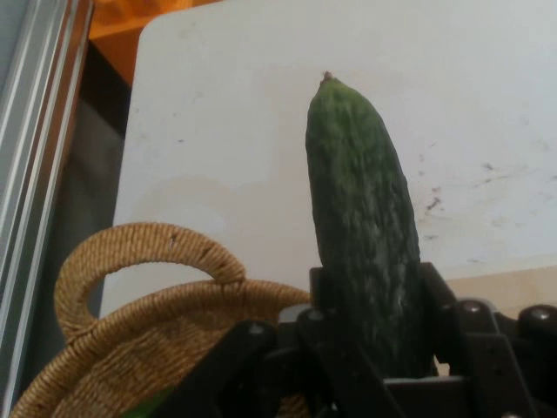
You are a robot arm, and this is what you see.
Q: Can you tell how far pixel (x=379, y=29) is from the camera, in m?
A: 0.461
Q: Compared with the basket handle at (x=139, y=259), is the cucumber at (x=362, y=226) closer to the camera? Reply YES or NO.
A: YES
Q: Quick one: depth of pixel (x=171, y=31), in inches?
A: 20.8
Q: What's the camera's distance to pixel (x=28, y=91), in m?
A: 0.491
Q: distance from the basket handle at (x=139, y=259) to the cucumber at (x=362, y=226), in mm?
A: 141
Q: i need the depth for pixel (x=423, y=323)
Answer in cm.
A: 15.4
